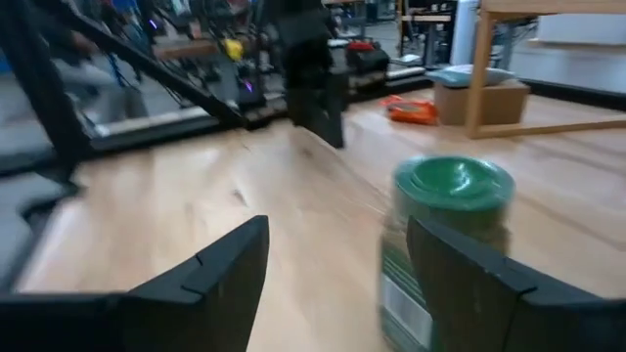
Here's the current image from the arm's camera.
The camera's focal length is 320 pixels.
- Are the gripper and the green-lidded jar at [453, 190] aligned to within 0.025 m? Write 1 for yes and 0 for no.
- 0
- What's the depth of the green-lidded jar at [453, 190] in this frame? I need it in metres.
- 0.136 m.
